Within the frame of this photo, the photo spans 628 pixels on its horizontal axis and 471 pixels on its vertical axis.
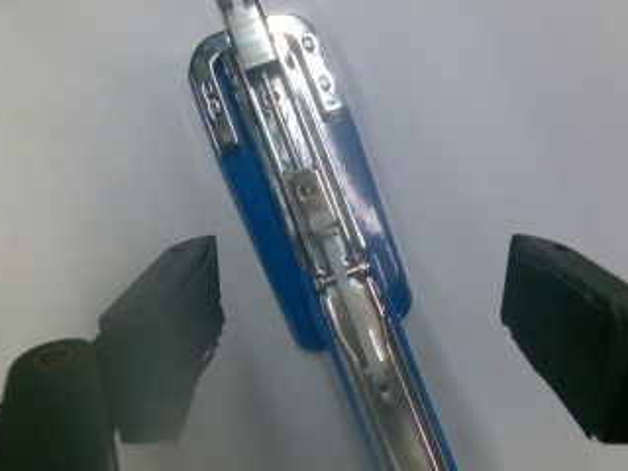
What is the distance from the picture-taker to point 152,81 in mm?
183

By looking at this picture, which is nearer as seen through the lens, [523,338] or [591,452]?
[523,338]

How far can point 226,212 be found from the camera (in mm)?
176

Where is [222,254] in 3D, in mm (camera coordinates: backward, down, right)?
(-174, 8, -37)

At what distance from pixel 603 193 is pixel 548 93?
0.159 ft

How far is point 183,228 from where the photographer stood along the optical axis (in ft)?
0.575

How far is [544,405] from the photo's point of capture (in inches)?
6.54

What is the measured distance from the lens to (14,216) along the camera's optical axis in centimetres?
17.7

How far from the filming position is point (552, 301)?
82 mm

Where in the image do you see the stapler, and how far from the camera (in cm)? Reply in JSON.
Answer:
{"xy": [301, 197], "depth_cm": 14.5}

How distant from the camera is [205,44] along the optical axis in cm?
17.0

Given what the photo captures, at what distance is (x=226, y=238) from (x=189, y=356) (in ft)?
0.318

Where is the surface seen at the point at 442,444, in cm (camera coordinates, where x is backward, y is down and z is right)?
(-13.5, 6.7, 4.1)

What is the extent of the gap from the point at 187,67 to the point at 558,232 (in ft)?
0.562

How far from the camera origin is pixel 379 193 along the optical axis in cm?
17.7

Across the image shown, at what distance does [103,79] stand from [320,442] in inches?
6.89

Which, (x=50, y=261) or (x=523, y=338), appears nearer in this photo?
(x=523, y=338)
